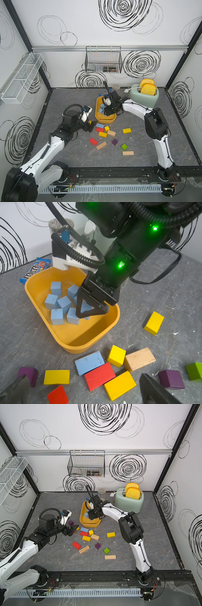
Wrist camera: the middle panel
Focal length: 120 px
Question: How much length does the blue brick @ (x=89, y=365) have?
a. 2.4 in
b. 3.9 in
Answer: a.

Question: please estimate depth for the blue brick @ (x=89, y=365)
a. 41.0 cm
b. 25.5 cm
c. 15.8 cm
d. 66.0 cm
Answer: b.

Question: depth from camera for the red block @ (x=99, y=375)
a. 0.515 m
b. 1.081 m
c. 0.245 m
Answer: c.

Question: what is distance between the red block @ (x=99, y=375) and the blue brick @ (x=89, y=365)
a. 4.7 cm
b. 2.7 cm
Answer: b.

